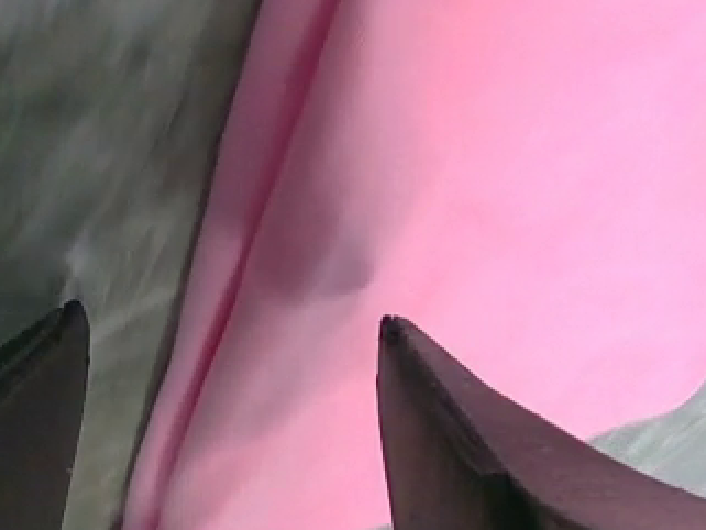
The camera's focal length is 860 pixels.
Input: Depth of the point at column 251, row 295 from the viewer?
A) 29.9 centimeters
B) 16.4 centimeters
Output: B
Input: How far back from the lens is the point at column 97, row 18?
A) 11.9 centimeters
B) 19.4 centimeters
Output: A
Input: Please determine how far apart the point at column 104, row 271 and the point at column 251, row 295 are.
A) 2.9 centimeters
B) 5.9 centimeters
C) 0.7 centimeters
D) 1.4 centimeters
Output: A
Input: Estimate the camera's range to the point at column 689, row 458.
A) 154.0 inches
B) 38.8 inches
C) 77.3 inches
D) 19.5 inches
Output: D
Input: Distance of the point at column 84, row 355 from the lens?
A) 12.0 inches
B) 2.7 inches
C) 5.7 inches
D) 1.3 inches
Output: C
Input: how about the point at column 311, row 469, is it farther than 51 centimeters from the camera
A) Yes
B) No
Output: B
